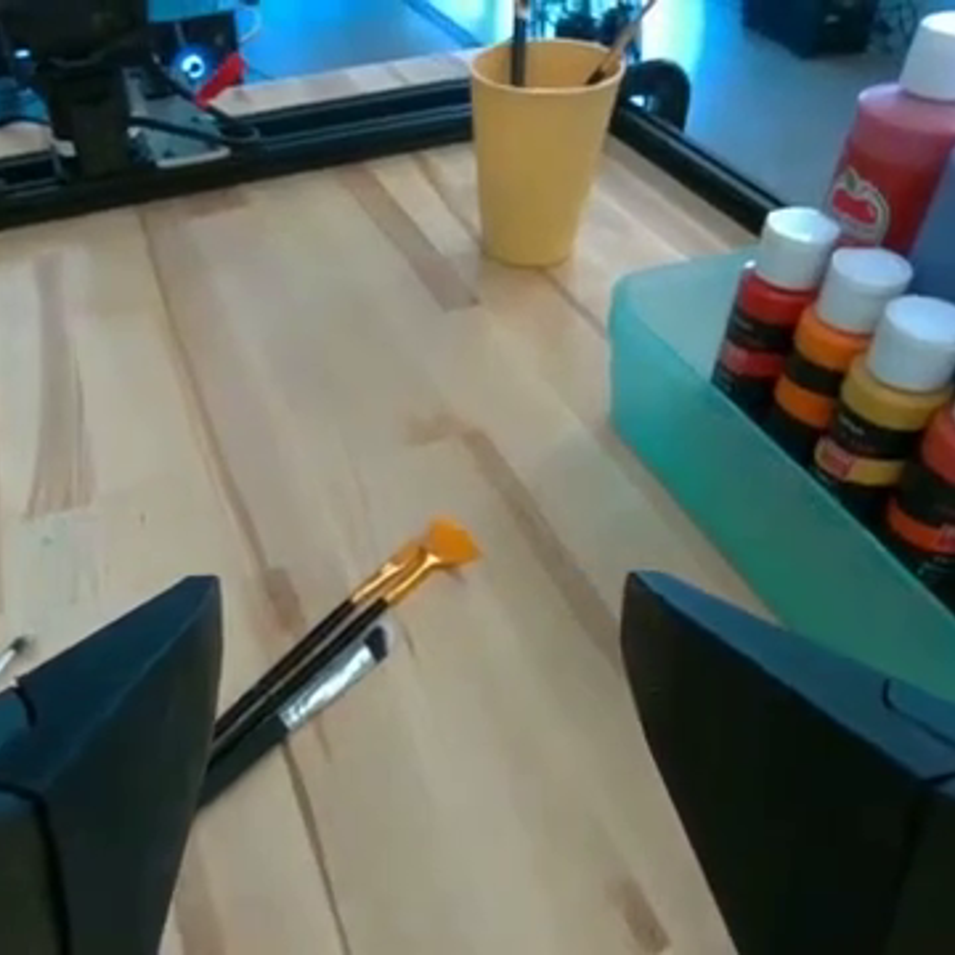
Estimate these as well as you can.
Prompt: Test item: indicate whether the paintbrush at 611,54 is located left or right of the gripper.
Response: right

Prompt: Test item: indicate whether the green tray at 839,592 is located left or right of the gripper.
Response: right

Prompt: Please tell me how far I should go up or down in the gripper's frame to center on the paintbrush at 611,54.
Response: Up: 10.0 centimetres

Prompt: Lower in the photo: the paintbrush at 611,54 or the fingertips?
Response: The fingertips

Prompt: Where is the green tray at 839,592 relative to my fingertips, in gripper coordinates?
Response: Right: 14.6 centimetres; down: 8.0 centimetres; forward: 15.3 centimetres

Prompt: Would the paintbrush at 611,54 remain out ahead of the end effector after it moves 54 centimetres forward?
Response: No

